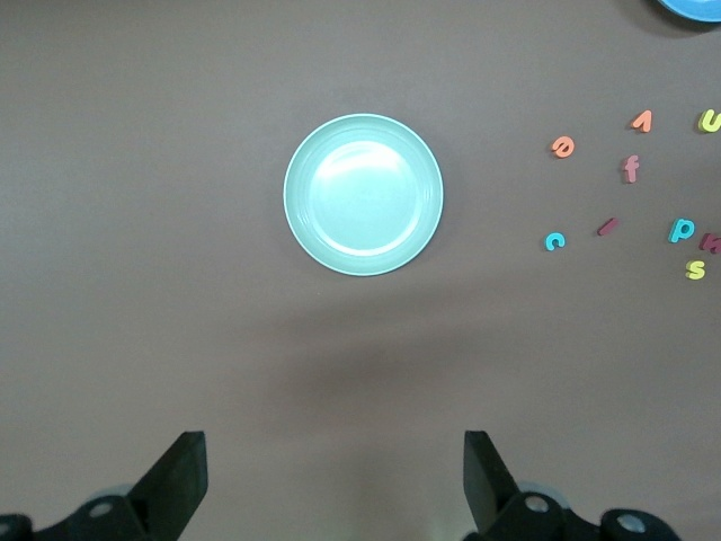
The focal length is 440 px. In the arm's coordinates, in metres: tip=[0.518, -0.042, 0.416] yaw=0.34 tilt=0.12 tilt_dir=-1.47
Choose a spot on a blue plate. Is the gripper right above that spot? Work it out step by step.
Blue plate: pixel (364, 185)
Where the gripper would land: (364, 259)
Gap right in the image ≈ 0.001 m
Gap up in the image ≈ 0.094 m
Image right, in the arm's axes = (cos(yaw), sin(yaw)) = (cos(0.34), sin(0.34)) = (0.943, 0.333)
Image up, in the arm's axes = (-sin(yaw), cos(yaw)) = (-0.333, 0.943)
Move = gap right * image right + gap up * image up = 0.001 * (0.943, 0.333) + 0.094 * (-0.333, 0.943) = (-0.030, 0.089) m
Goal = tip + move = (0.518, -0.042) + (-0.030, 0.089) = (0.488, 0.047) m
Length of the move = sqrt((-0.030)^2 + 0.089^2) = 0.094 m
Lined up (within 0.02 m)? 0.094 >= 0.02, so no
